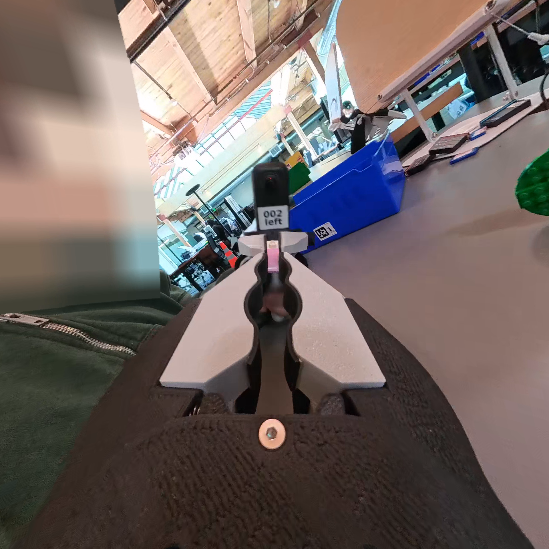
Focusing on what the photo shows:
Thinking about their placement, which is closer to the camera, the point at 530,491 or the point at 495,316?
the point at 530,491

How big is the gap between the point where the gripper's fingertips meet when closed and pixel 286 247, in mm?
18

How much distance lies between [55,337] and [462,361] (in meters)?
0.299

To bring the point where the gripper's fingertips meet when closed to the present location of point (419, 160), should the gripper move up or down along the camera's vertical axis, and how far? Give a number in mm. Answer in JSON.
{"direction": "up", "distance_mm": 229}

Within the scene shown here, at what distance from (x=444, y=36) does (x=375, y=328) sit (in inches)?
23.13

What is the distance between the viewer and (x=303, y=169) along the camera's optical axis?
1129 mm

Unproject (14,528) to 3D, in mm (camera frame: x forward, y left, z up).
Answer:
(96, 108, -105)

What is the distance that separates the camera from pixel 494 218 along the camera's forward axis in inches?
9.19

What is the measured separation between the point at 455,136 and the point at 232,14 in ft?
17.690

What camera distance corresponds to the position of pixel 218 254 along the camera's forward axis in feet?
15.857

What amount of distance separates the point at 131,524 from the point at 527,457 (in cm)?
15.5

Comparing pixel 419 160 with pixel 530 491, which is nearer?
pixel 530 491

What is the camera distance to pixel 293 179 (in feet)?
3.795

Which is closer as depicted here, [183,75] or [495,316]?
[495,316]

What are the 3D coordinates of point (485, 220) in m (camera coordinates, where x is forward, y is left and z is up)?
(0.239, -0.219, 0.056)

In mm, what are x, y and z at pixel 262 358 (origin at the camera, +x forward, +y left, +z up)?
(297, 15, -109)

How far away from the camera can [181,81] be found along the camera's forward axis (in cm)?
440.5

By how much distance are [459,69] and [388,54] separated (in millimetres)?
2149

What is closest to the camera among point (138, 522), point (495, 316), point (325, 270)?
point (138, 522)

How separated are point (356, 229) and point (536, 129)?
0.263 meters

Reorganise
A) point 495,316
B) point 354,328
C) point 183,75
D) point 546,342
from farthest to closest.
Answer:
1. point 183,75
2. point 495,316
3. point 546,342
4. point 354,328

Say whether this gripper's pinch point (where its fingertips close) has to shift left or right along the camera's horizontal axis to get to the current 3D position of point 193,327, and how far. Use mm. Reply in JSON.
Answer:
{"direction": "left", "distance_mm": 29}

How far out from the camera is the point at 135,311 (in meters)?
0.260

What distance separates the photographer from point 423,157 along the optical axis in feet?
1.586

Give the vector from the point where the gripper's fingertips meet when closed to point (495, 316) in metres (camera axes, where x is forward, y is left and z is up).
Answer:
(0.005, -0.152, -0.042)

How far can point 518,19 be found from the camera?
1.302 meters

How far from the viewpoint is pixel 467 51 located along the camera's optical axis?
0.562 m
